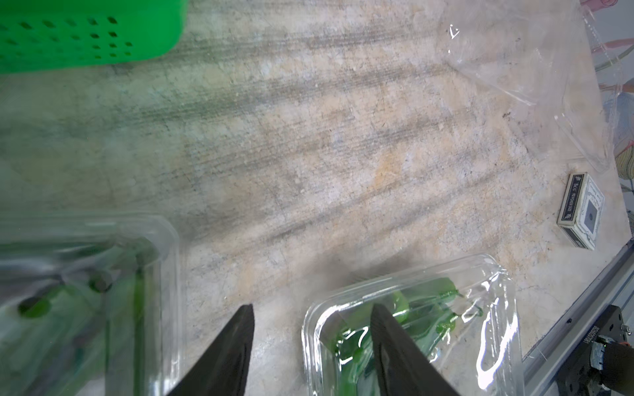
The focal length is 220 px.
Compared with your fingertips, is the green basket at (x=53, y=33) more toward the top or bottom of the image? top
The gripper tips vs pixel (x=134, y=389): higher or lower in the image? higher
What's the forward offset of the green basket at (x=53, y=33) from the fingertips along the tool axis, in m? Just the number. 0.063
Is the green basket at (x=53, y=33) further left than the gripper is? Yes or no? yes
